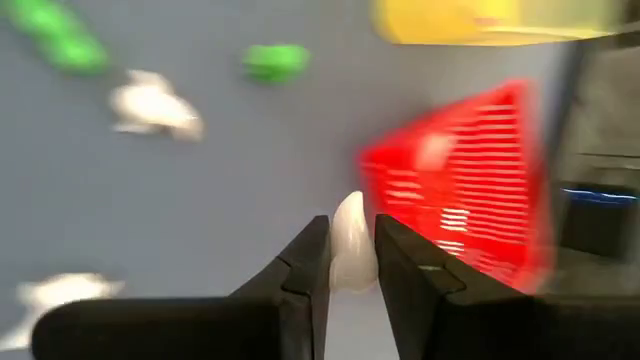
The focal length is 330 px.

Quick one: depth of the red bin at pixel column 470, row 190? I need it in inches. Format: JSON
{"value_in": 10.3}
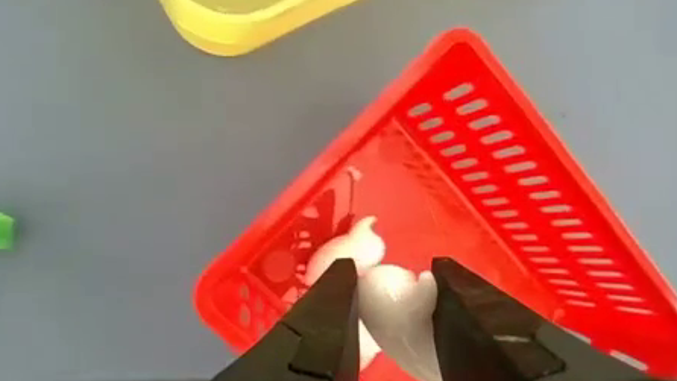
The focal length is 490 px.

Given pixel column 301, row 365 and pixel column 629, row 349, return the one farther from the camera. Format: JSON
{"value": "pixel column 629, row 349"}
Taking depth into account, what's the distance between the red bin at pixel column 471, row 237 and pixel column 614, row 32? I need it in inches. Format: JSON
{"value_in": 4.9}
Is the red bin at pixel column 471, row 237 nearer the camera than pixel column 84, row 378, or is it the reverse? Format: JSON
{"value": "pixel column 84, row 378"}
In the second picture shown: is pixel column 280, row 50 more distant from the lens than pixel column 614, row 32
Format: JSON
{"value": false}
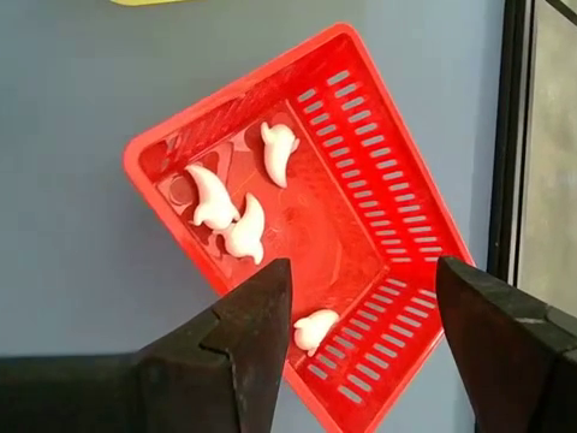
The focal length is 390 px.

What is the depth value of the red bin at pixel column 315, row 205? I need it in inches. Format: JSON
{"value_in": 8.7}
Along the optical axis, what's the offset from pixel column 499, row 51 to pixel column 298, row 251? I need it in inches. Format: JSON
{"value_in": -3.9}
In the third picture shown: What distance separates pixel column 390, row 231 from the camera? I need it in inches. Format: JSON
{"value_in": 8.8}
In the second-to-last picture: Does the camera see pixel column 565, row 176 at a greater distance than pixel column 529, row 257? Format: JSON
{"value": false}
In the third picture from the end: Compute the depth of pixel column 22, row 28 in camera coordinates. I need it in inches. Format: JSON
{"value_in": 4.5}
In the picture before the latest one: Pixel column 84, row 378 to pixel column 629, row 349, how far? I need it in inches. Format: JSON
{"value_in": 7.8}
